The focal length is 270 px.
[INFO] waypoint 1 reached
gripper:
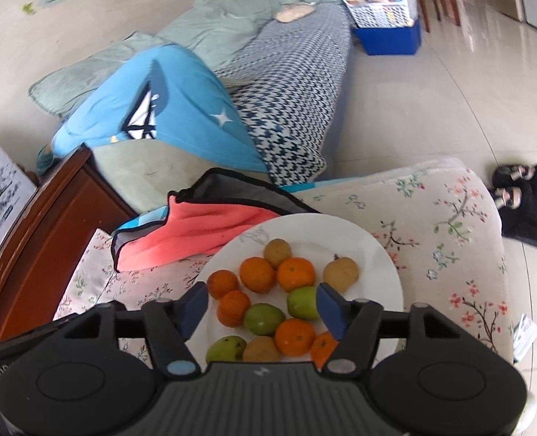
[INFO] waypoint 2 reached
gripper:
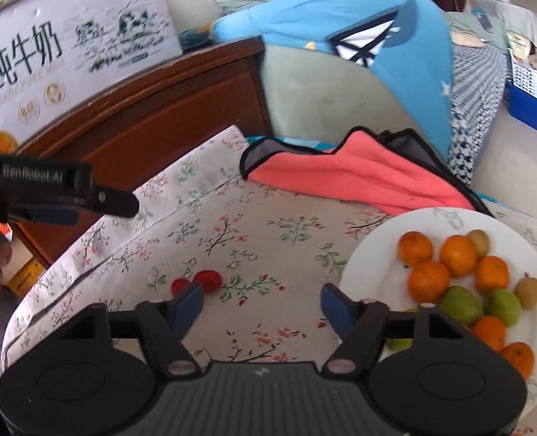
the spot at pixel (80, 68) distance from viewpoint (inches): 10.2
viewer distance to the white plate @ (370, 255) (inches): 8.2
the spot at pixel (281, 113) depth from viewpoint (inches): 18.0
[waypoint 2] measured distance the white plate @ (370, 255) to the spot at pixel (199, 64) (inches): 13.0
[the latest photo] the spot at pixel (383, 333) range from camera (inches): 2.9
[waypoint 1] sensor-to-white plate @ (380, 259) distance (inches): 8.2
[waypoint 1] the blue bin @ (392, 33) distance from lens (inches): 44.6
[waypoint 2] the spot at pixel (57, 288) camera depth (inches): 10.4
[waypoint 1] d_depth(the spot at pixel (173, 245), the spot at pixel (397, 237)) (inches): 4.2
